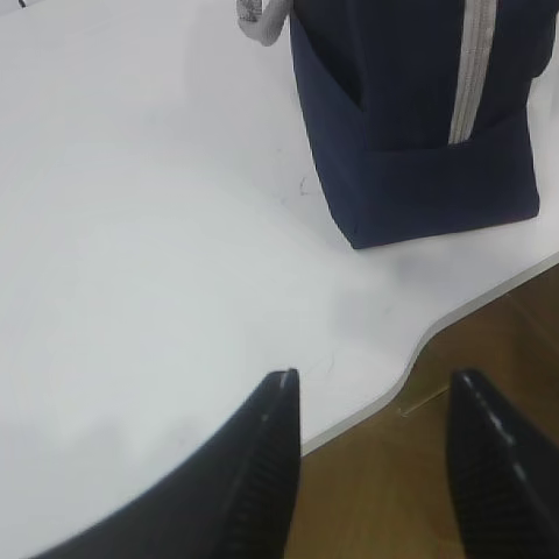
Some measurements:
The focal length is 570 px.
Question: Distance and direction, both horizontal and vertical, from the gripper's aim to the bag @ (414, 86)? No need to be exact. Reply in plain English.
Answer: Move 2 cm to the right and 5 cm up to align with the bag @ (414, 86).

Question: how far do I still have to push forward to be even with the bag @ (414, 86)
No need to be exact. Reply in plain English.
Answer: 20 cm in the pointing direction.

